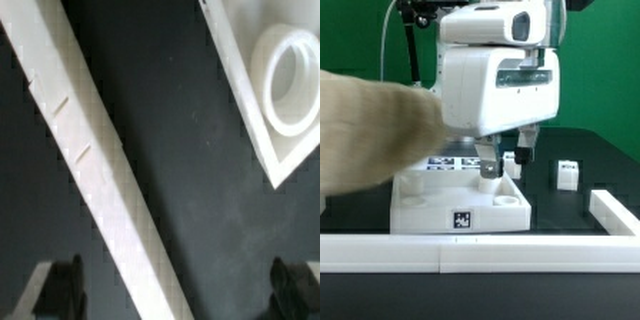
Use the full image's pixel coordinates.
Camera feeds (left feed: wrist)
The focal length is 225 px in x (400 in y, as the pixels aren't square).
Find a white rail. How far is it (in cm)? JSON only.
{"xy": [89, 165], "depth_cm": 13.6}
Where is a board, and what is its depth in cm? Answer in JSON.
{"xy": [107, 174], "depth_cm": 13.8}
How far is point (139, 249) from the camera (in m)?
0.148
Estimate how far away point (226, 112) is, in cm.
15.6
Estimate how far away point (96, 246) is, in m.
0.182
